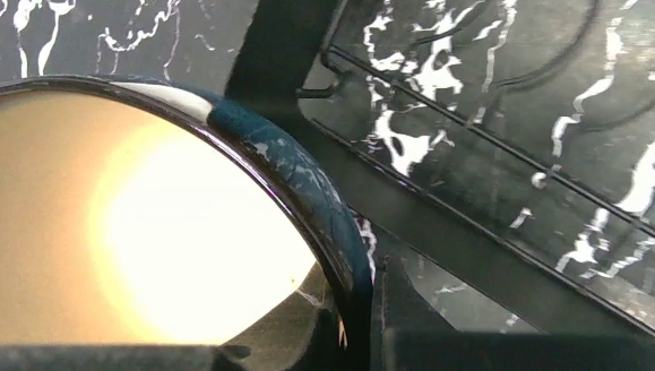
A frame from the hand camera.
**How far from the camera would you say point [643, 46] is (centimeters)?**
17.3 cm

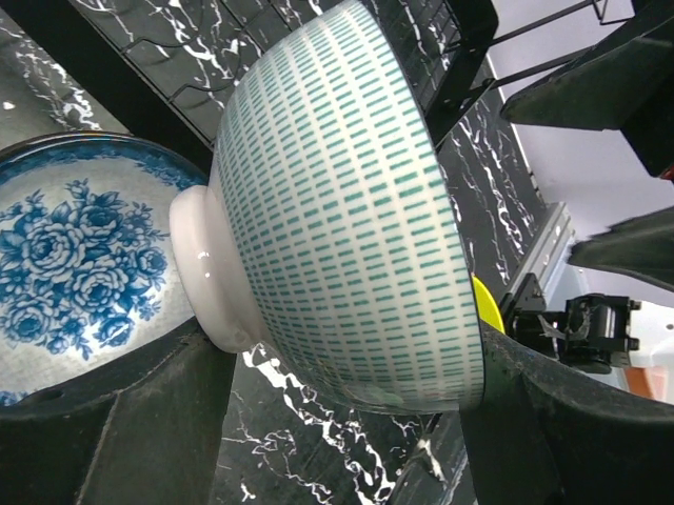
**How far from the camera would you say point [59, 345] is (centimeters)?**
20.8 cm

